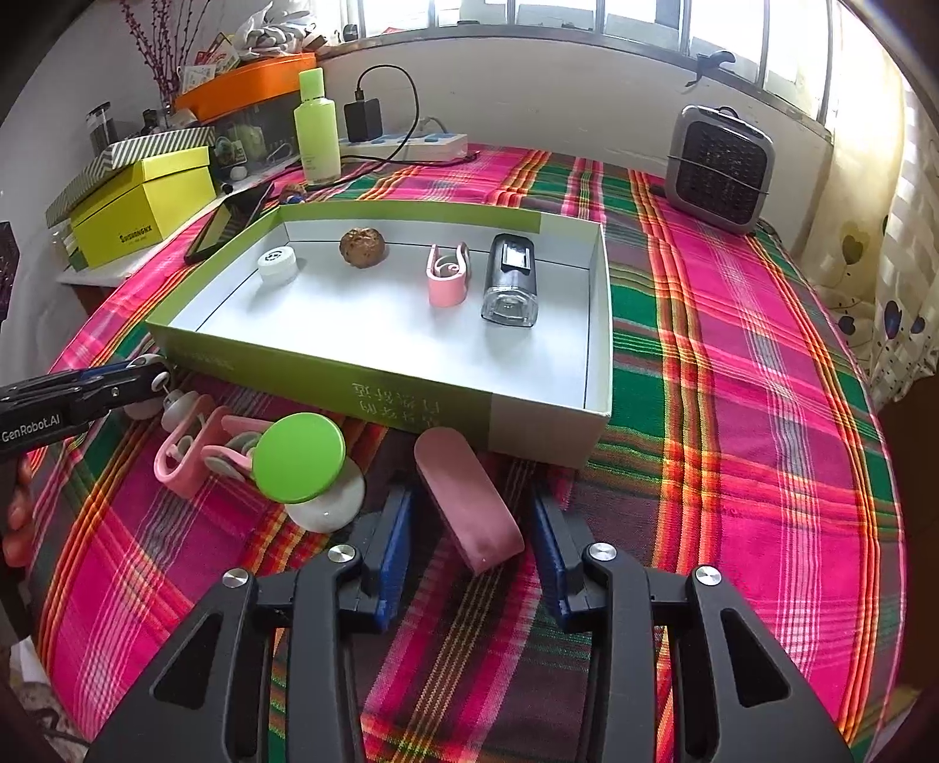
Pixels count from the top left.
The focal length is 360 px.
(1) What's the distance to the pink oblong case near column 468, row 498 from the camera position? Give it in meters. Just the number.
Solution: 0.105
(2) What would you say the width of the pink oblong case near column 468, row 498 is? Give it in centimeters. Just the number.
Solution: 1.8
